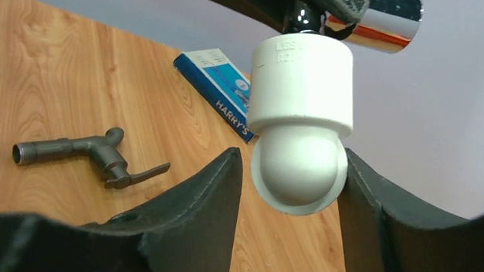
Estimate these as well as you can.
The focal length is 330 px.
If a robot asked for the item further left, in the camera's view, chose wrongly, which did it take, the dark grey faucet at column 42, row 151 or the white elbow fitting?
The white elbow fitting
If someone said the camera shows the dark grey faucet on the gripper's left, would you agree or disagree?
Agree
If a photographer sorted just the white elbow fitting and the dark grey faucet into near and far layers, would the white elbow fitting go in the background or the foreground?
The foreground
Does the dark grey faucet miss out on being the more distant of it and the white elbow fitting from the lens?
No
